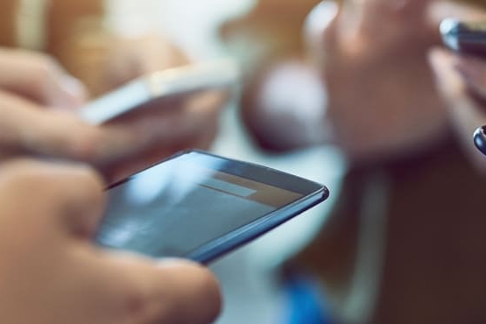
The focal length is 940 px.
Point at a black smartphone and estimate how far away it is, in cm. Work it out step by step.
Pixel: (201, 205)
Edge pixels: (102, 221), (327, 190)
Span in pixels = sqrt((327 - 102)^2 + (221 - 190)^2) = 227 px
True span: about 10.0 cm
Distance from the camera = focal length * true span / span in pixels = 940 * 10.0 / 227 = 41.4 cm
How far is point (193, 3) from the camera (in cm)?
96.1
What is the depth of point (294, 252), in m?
0.95
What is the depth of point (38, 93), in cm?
64.8
